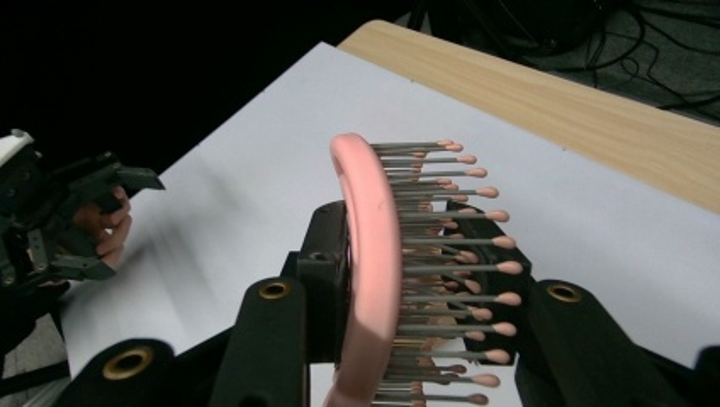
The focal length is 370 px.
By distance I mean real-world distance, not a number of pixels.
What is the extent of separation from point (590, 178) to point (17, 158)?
0.48 metres

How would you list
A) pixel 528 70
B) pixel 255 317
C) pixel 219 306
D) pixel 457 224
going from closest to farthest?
pixel 255 317
pixel 457 224
pixel 219 306
pixel 528 70

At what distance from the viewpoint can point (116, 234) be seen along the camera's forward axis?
401mm

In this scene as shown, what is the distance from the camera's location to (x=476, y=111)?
39.6 centimetres

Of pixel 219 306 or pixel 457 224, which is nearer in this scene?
pixel 457 224

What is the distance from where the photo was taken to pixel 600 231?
28.5 centimetres

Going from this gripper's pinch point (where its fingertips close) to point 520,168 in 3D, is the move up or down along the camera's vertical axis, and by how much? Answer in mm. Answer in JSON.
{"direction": "up", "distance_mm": 38}

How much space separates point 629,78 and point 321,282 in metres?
1.45

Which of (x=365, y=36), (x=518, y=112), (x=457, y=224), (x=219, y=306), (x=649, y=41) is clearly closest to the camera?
(x=457, y=224)

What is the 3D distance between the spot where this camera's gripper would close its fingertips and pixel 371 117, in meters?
0.35

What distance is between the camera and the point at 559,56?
51.58 inches

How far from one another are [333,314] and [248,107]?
532mm

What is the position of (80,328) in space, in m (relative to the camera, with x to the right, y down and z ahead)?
(-0.322, 0.144, 0.423)

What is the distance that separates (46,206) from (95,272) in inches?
3.53

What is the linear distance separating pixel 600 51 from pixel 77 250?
1.54 metres

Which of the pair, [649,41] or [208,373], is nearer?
[208,373]

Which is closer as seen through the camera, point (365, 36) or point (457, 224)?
point (457, 224)

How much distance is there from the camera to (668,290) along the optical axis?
249 millimetres

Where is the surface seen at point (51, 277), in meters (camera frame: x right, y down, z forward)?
(-0.252, 0.061, 0.300)

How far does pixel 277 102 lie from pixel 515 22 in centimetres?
113.0

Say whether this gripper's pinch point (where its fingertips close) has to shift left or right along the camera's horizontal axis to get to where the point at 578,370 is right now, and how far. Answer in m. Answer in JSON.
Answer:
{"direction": "right", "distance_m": 0.022}

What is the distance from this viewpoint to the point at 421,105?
428 mm

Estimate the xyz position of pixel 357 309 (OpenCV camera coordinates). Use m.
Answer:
(0.000, 0.019, 0.065)

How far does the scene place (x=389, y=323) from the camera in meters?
0.07

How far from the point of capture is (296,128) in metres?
0.49

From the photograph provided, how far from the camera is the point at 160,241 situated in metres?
0.46

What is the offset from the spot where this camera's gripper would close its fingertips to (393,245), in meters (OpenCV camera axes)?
(-0.003, 0.001, -0.046)
